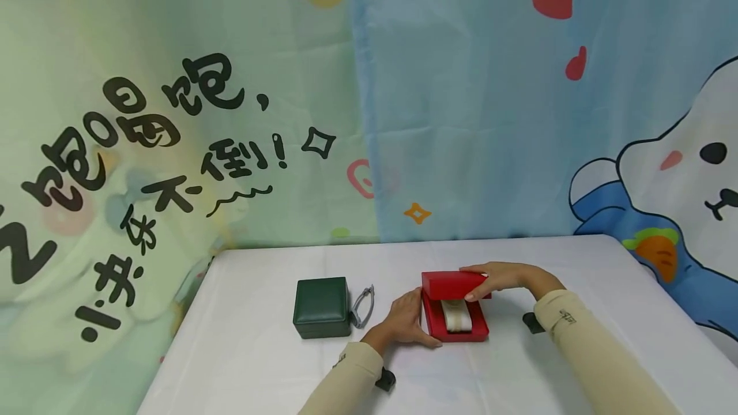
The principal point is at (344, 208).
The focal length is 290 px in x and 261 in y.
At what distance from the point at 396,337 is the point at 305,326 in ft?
0.561

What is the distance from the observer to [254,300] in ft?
2.203

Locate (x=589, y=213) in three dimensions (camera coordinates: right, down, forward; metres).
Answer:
(0.574, 0.014, 0.688)

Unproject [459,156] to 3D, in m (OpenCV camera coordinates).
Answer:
(0.221, -0.109, 0.564)

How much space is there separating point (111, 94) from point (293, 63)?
0.295m

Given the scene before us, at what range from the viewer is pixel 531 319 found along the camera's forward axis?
1.477 feet

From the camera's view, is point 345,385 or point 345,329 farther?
point 345,329

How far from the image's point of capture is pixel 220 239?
76.9 cm

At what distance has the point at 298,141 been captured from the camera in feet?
1.889

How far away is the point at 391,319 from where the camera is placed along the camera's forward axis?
0.541 meters

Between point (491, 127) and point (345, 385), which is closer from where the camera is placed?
point (345, 385)

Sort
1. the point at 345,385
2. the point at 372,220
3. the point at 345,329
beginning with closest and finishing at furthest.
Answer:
the point at 345,385
the point at 345,329
the point at 372,220

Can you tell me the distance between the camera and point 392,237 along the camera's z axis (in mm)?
765

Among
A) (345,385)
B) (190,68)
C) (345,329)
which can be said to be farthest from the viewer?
(345,329)

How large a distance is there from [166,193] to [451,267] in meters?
0.655

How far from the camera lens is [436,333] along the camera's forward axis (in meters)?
0.544

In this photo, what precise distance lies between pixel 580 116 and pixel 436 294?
16.25 inches

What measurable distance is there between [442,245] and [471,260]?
8.0 centimetres

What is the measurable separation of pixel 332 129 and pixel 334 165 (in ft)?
0.304

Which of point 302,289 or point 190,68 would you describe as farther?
point 302,289

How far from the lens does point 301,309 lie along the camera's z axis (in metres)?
0.571

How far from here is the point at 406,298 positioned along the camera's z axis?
604 mm

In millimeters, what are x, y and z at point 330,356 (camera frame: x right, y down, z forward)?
(-26, 315, 562)
